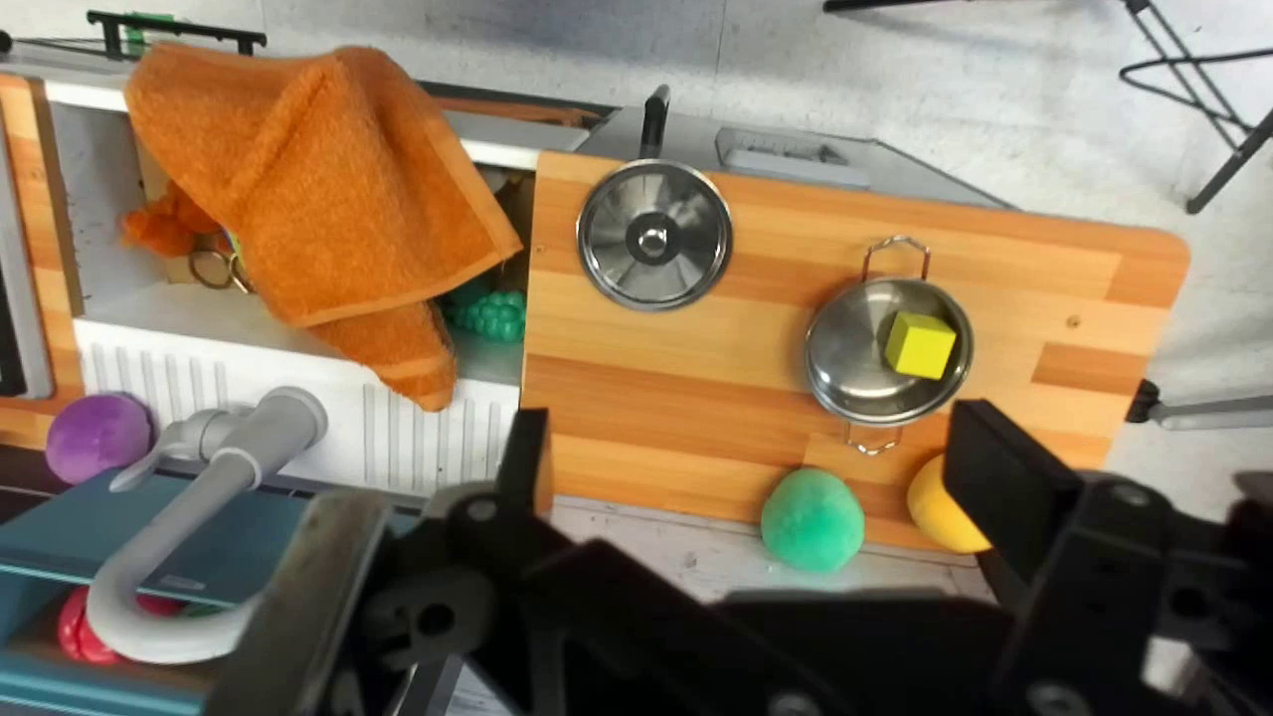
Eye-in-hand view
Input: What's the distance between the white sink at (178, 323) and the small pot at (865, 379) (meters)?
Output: That's roughly 0.50 meters.
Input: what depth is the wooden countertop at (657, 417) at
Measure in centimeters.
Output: Depth: 56 centimeters.
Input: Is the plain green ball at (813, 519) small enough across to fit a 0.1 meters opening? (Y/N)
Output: Y
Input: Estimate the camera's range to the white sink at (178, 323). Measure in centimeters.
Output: It's roughly 53 centimeters from the lens.
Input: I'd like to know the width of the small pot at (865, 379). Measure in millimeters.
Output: My estimate is 109 millimeters.
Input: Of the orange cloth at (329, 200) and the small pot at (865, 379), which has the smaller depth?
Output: Pretty sure it's the orange cloth.
